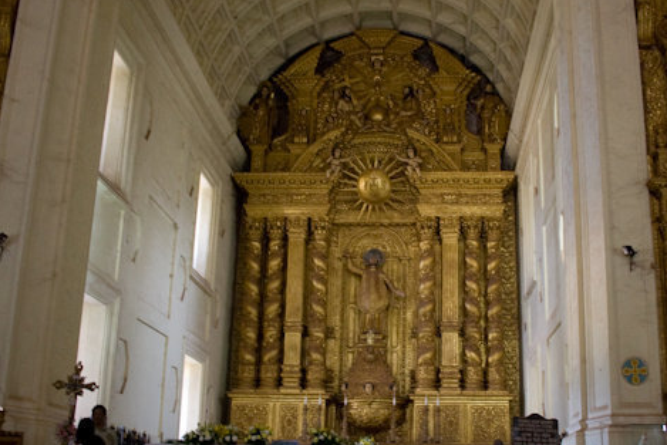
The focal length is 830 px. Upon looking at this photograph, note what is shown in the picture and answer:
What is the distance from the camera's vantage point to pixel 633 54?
12562 millimetres

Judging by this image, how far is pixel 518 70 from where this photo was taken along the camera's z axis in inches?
814

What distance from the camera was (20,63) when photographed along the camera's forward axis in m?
13.2

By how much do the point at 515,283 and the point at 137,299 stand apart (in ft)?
34.3

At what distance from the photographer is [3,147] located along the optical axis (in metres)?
12.8

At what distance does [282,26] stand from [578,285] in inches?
525

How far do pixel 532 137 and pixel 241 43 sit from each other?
26.0ft

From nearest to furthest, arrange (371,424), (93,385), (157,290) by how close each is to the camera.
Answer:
1. (93,385)
2. (157,290)
3. (371,424)

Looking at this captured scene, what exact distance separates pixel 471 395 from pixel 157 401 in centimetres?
768

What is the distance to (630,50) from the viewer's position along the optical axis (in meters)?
12.6

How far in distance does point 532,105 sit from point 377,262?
590cm

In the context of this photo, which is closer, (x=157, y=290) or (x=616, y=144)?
(x=616, y=144)

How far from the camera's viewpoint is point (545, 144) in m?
17.7

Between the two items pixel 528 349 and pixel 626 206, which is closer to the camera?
pixel 626 206

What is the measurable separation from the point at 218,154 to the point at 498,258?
794 centimetres

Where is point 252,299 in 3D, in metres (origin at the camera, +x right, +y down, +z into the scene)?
(-2.14, 2.04, 22.08)

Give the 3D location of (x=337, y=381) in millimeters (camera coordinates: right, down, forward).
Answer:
(113, 4163, 21540)

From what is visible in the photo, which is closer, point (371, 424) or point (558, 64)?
point (558, 64)

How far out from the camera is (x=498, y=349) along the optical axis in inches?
824

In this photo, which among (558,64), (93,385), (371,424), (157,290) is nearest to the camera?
(93,385)

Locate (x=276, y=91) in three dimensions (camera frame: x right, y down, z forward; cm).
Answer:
(-162, -376, 2409)

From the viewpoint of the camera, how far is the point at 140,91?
16515mm

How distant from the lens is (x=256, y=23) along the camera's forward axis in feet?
72.1
